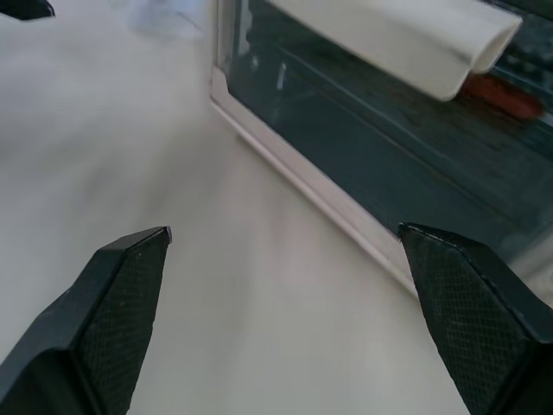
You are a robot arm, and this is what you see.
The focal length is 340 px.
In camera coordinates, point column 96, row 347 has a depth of 6 centimetres.
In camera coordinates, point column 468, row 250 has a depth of 7 centimetres.
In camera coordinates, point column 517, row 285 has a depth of 6 centimetres.
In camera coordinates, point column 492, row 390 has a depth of 6 centimetres.
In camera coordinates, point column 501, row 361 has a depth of 6 centimetres.
